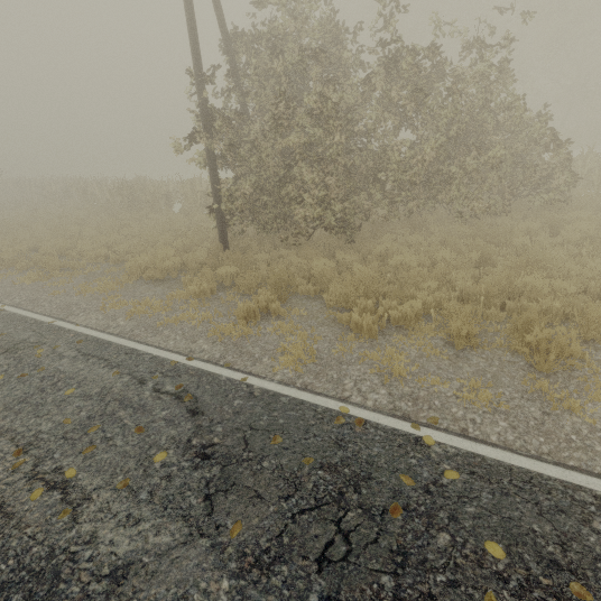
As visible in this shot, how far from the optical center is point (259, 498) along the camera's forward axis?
3.71m

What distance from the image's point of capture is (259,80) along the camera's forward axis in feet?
32.5

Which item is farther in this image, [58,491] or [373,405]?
[373,405]

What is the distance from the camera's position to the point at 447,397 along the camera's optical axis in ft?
16.7

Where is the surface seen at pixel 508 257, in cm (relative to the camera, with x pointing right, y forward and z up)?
(516, 900, 109)

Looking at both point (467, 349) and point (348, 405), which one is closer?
point (348, 405)

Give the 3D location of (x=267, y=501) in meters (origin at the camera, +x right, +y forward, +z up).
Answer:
(-0.34, 3.67, -2.01)

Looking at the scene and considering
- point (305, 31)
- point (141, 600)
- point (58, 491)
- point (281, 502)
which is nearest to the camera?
point (141, 600)

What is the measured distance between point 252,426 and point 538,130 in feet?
38.7

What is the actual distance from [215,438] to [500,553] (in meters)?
3.06

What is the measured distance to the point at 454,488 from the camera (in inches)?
145

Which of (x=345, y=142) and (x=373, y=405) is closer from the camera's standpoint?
(x=373, y=405)

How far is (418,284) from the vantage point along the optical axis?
7862mm

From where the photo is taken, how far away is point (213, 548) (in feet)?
10.8

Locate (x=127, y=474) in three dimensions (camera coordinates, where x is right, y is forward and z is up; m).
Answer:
(-1.95, 4.07, -1.95)

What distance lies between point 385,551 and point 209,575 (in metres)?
1.51

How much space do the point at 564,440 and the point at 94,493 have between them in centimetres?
529

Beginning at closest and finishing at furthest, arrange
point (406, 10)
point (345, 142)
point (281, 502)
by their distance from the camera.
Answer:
point (281, 502) → point (406, 10) → point (345, 142)

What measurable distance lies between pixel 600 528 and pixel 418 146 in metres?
9.21

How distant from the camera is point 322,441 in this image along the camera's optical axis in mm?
4337

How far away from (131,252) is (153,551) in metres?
11.3

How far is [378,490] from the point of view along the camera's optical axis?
146 inches

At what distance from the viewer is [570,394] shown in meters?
4.94
